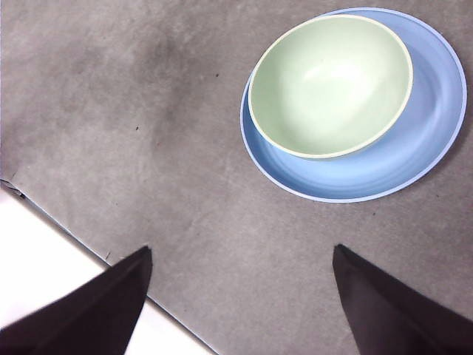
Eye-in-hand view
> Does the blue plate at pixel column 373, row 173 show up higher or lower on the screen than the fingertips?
higher
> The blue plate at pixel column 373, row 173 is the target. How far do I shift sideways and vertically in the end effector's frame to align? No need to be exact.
right by 119 mm, then down by 35 mm
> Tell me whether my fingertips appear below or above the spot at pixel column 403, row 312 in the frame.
above
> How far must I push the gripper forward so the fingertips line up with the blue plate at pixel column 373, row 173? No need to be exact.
181 mm
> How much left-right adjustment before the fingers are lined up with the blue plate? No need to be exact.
right by 119 mm
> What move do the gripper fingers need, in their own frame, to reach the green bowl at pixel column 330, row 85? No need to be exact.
right by 92 mm, then up by 34 mm, then forward by 256 mm
